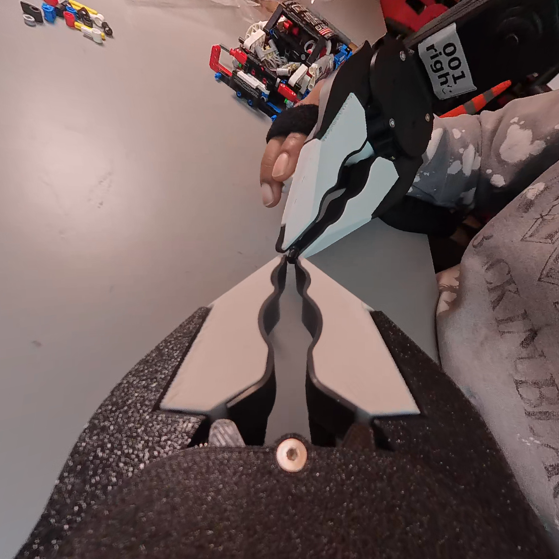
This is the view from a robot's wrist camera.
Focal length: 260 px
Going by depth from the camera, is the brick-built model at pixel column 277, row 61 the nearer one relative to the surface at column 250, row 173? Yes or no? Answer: No
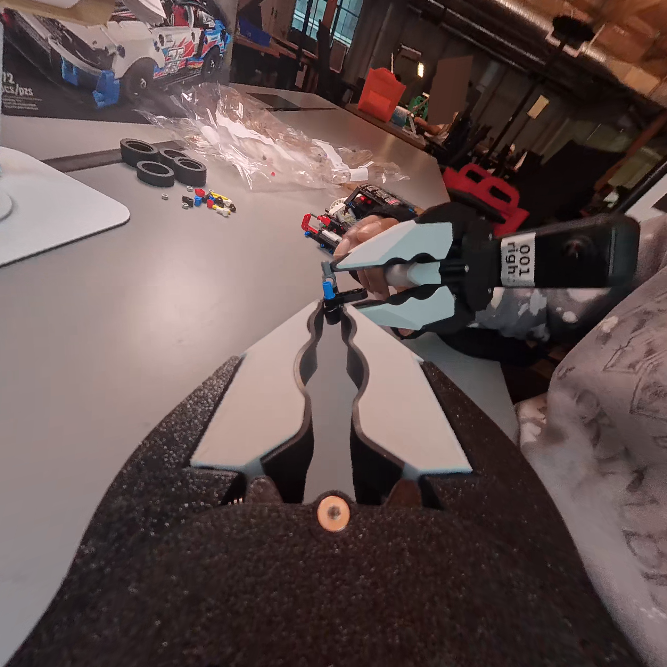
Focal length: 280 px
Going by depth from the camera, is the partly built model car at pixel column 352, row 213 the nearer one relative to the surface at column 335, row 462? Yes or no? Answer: No
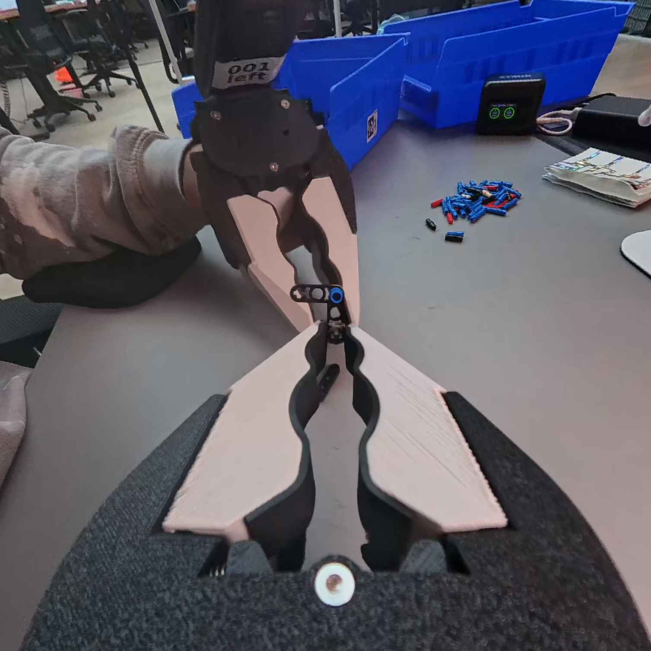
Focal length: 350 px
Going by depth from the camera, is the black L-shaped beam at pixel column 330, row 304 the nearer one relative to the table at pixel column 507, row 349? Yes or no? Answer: Yes
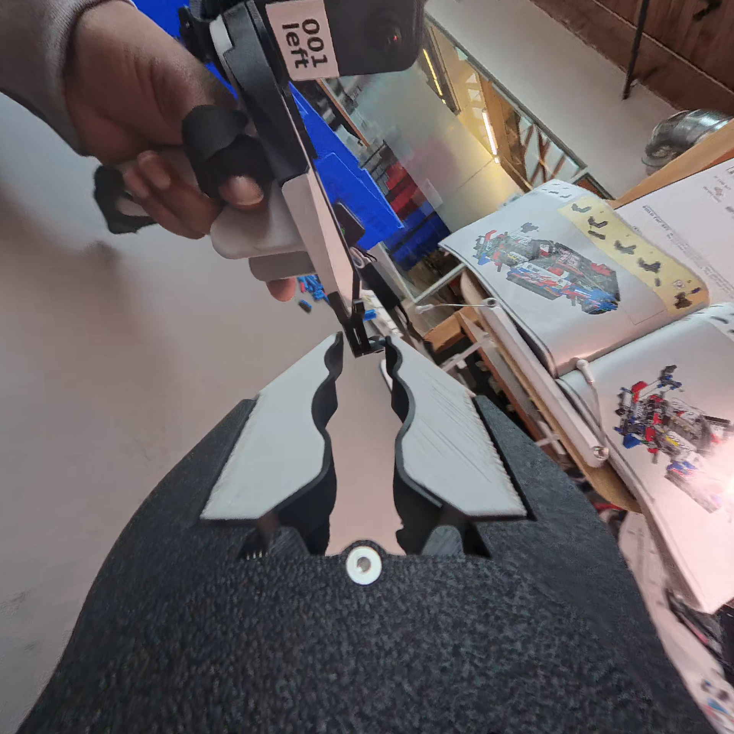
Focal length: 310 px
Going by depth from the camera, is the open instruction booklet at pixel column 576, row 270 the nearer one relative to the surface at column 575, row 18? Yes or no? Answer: Yes
